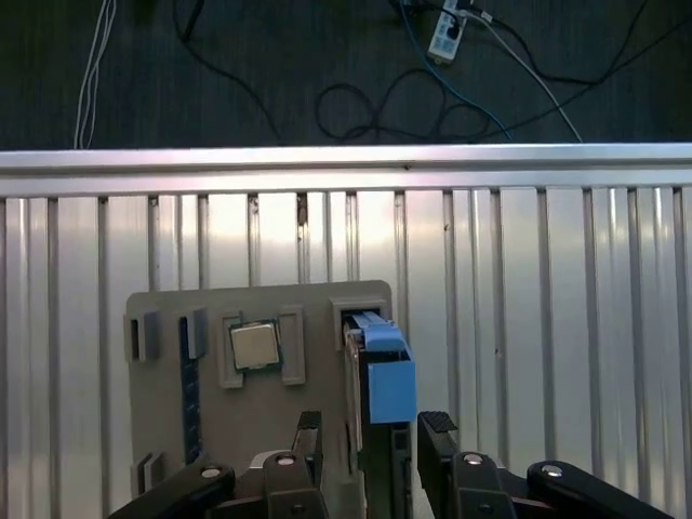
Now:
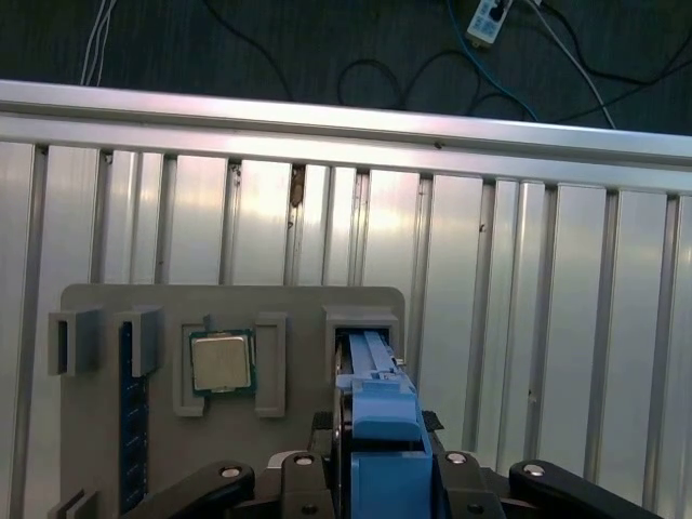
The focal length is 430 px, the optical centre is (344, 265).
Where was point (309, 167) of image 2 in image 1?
[310, 194]
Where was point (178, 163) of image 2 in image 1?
[209, 201]
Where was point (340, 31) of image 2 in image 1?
[312, 61]
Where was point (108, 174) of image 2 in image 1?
[154, 214]
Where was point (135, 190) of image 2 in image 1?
[178, 224]
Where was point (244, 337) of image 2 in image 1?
[271, 325]
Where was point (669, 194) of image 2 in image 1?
[584, 188]
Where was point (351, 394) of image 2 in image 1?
[363, 333]
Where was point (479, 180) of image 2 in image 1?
[439, 191]
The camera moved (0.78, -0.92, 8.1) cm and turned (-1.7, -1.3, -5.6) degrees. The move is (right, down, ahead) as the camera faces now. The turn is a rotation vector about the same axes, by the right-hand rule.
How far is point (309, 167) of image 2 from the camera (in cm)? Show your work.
Same point in image 1: (310, 194)
Lens distortion: small
With the camera's turn undone = (310, 194) rotated by (1.7, 1.3, 5.6) degrees = (327, 178)
Shift in x = 327 − 309 = 18 px
Pixels from centre = 327 − 344 = -17 px
Depth = (focal length × move right − pixels from centre × move ahead) ÷ shift = (430 × 0.78 − (-17) × 8.1) ÷ 18 = (335.4 − (-137.7)) ÷ 18 = 473.1 ÷ 18 = 26.3 cm
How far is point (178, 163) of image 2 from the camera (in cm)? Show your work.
Same point in image 1: (209, 201)
Lens distortion: small
With the camera's turn undone = (209, 201) rotated by (1.7, 1.3, 5.6) degrees = (226, 176)
Shift in x = 226 − 178 = 48 px
Pixels from centre = 226 − 344 = -118 px
Depth = (focal length × move right − pixels from centre × move ahead) ÷ shift = (430 × 0.78 − (-118) × 8.1) ÷ 48 = (335.4 − (-955.8)) ÷ 48 = 1291.2 ÷ 48 = 26.9 cm
